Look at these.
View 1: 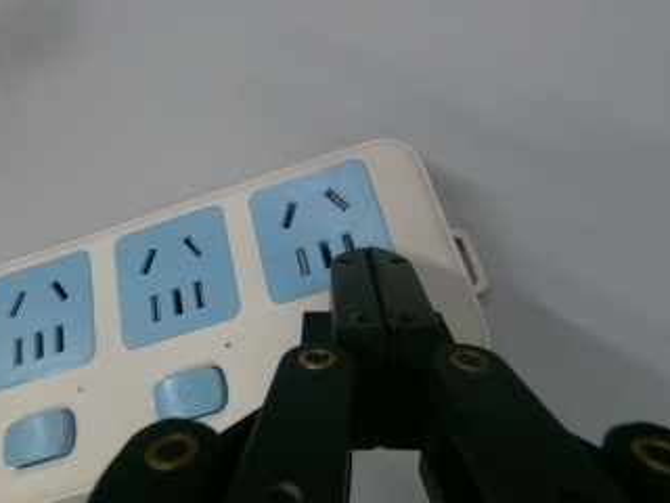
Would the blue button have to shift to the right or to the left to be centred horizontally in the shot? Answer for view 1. right
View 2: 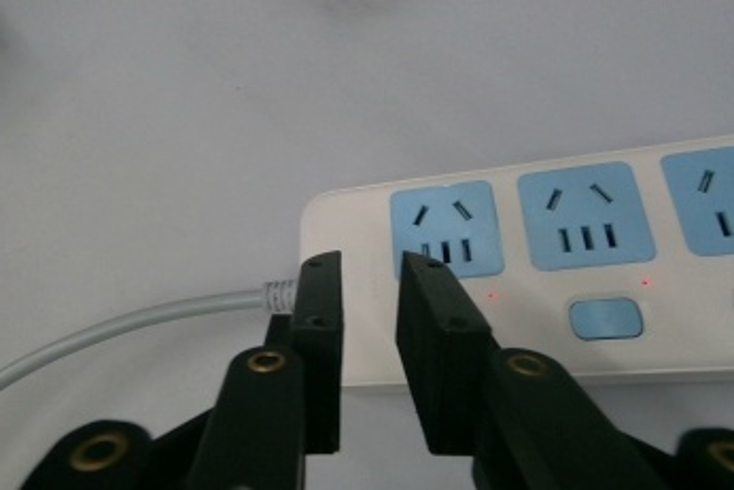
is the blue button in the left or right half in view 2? right
